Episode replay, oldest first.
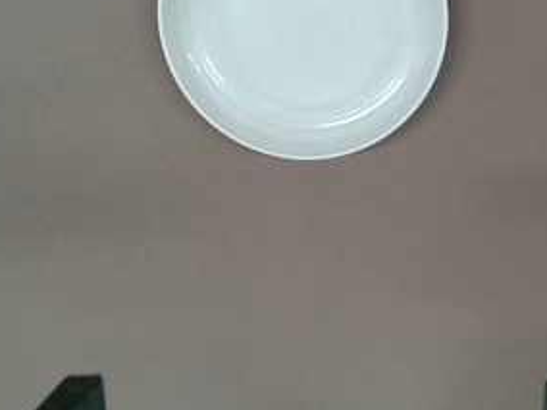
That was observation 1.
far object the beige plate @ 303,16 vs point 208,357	point 208,357
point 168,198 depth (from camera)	60.1 cm
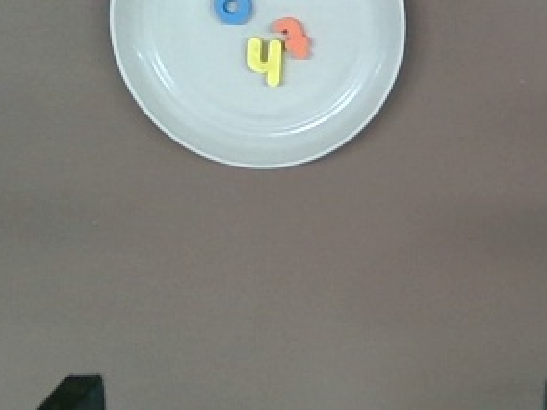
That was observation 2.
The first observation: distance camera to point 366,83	53.0 cm
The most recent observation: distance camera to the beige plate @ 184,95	54.1 cm
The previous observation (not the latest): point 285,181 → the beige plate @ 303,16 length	12.9 cm
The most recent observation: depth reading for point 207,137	54.3 cm
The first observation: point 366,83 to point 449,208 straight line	11.7 cm
